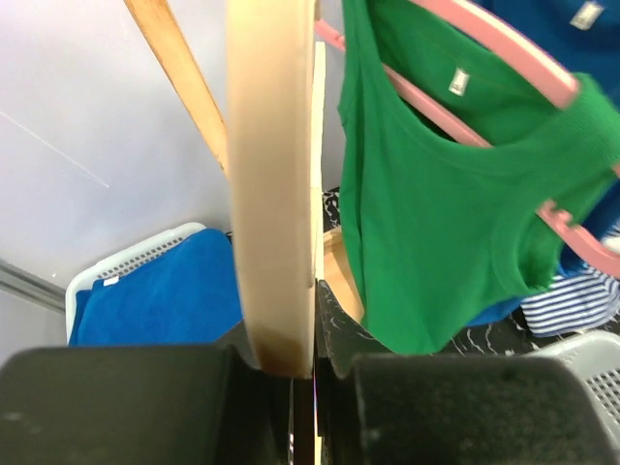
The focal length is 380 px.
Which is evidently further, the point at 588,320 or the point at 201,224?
the point at 201,224

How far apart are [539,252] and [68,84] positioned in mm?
521

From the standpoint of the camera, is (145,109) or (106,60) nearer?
(106,60)

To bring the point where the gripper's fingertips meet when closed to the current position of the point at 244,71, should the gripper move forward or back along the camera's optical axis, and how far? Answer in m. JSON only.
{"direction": "back", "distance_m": 0.106}

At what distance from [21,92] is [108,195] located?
0.188 meters

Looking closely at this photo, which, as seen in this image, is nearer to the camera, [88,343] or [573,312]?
[573,312]

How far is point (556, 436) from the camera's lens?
0.029m

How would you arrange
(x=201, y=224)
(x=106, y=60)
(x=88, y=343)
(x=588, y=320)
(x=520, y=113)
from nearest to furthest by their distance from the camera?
(x=520, y=113) → (x=106, y=60) → (x=588, y=320) → (x=88, y=343) → (x=201, y=224)

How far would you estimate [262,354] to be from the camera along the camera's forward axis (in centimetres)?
6.6

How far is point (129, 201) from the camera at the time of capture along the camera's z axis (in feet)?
1.976

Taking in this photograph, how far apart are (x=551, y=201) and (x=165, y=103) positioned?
17.66 inches

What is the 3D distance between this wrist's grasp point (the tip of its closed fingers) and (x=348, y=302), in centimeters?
50.9

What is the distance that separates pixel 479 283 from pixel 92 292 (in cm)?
60.0

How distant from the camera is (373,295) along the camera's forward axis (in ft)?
1.844

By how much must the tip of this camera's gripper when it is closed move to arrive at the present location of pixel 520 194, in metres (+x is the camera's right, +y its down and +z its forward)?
(0.155, -0.050, 0.125)

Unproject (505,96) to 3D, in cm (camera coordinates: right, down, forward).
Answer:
(13.8, -10.0, 26.7)

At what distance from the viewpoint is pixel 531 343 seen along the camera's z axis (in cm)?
57.3

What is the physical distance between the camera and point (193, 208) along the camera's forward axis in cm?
67.1

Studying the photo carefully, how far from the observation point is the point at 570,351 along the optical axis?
0.467m

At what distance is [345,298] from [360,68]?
38.5cm

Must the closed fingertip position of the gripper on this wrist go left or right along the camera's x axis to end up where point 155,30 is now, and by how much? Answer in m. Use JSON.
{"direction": "left", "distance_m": 0.073}

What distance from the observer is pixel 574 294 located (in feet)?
1.753

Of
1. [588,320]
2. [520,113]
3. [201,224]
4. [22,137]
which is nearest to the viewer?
[520,113]

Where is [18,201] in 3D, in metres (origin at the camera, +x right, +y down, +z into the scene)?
(-0.413, -0.048, 0.527)

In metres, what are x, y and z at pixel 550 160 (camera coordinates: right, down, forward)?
(0.151, -0.048, 0.236)

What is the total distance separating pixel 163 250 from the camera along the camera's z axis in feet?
2.175

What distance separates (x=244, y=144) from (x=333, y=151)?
65.9cm
